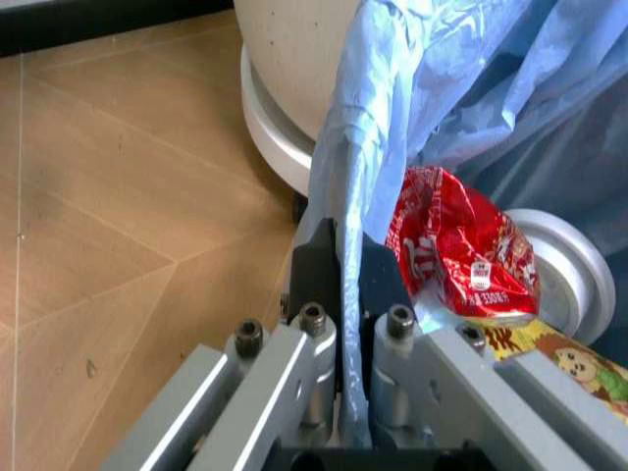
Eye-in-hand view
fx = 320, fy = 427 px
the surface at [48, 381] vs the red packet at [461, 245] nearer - The red packet at [461, 245].
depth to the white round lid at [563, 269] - 7.6 inches.
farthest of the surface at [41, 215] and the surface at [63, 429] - The surface at [41, 215].
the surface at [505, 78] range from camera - 7.0 inches.
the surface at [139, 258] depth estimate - 17.5 inches.
